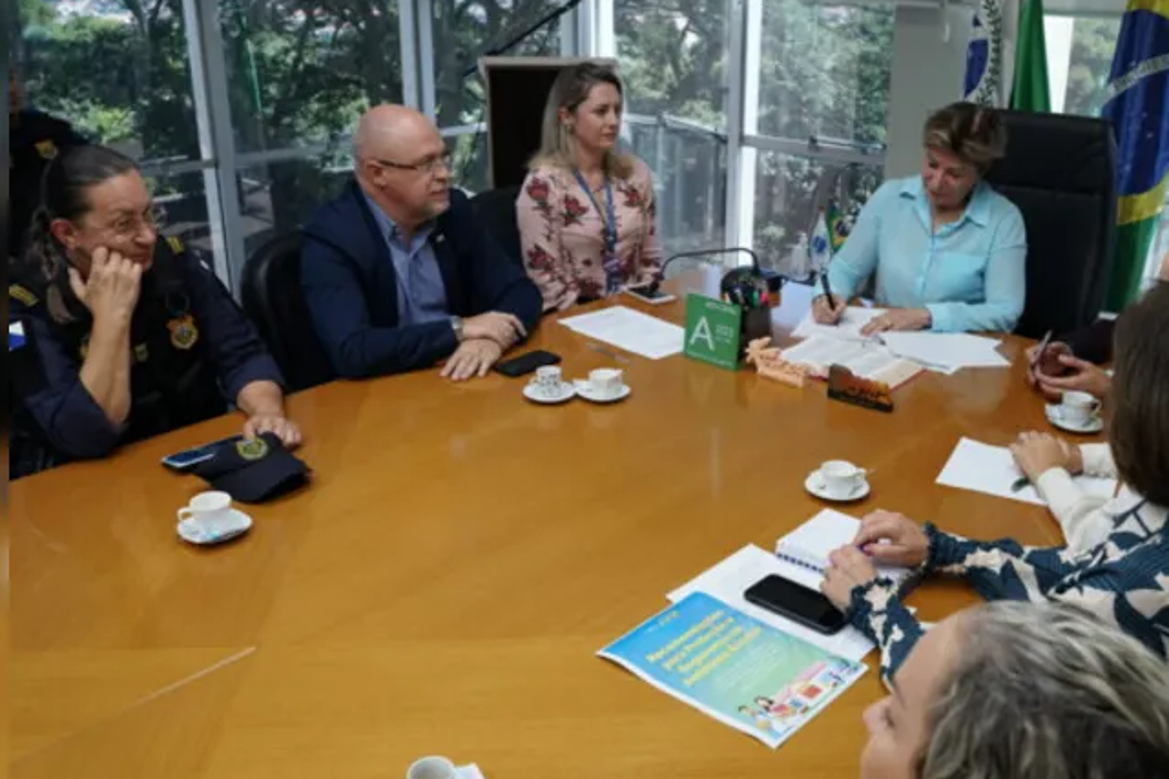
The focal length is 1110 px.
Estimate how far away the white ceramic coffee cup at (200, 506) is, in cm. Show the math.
Endpoints: (176, 517), (230, 497)
Physical size ≈ 8.4 cm
Apparent size = √((230 − 176)² + (517 − 497)²) = 58 px
Distance = focal length × physical size / apparent size = 1110 × 8.4 / 58 = 160.8 cm
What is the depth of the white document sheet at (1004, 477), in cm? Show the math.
Endpoints: (946, 459), (1111, 495)
Physical size ≈ 28.7 cm
Apparent size = √((1111 − 946)² + (495 − 459)²) = 169 px
Distance = focal length × physical size / apparent size = 1110 × 28.7 / 169 = 188.5 cm
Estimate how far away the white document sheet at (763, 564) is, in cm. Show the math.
Endpoints: (679, 585), (873, 650)
Physical size ≈ 28.2 cm
Apparent size = √((873 − 679)² + (650 − 585)²) = 205 px
Distance = focal length × physical size / apparent size = 1110 × 28.2 / 205 = 152.7 cm
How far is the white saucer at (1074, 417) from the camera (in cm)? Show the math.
Endpoints: (1045, 419), (1102, 419)
Physical size ≈ 10.6 cm
Apparent size = 1102 − 1045 = 57 px
Distance = focal length × physical size / apparent size = 1110 × 10.6 / 57 = 206.4 cm
